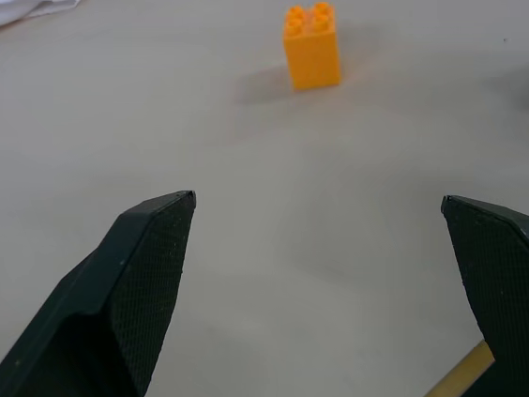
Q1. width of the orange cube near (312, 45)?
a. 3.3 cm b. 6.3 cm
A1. a.

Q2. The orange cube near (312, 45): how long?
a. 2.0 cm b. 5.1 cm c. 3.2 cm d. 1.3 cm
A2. b.

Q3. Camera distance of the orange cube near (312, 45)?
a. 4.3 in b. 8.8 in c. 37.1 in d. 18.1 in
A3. b.

